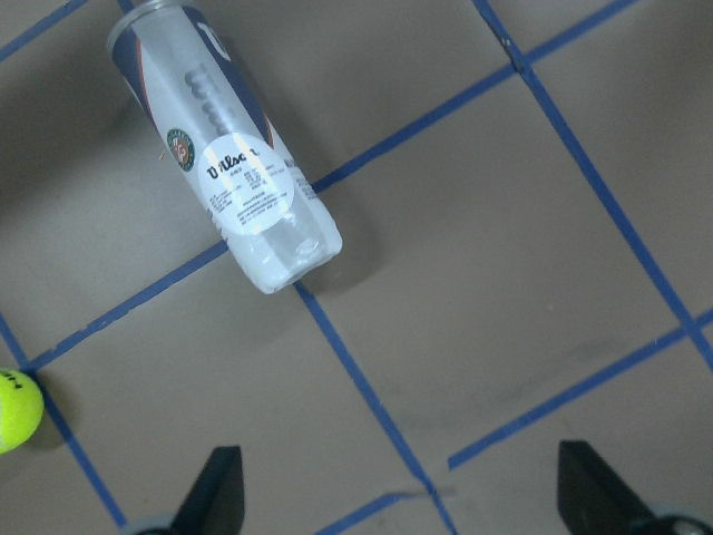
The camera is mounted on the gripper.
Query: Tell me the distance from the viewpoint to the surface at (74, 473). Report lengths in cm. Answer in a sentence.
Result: The surface at (74, 473) is at a depth of 42.6 cm.
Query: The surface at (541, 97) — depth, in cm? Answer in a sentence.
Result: The z-distance from the camera to the surface at (541, 97) is 39.7 cm.
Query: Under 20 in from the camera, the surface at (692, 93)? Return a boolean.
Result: True
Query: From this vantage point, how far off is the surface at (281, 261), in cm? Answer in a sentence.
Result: Looking through the camera, the surface at (281, 261) is about 34.3 cm away.
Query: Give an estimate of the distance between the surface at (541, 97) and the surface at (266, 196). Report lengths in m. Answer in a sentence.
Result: The vector from the surface at (541, 97) to the surface at (266, 196) has a length of 0.226 m.
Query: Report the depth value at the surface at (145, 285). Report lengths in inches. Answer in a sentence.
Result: The surface at (145, 285) has a depth from the camera of 16.6 in.
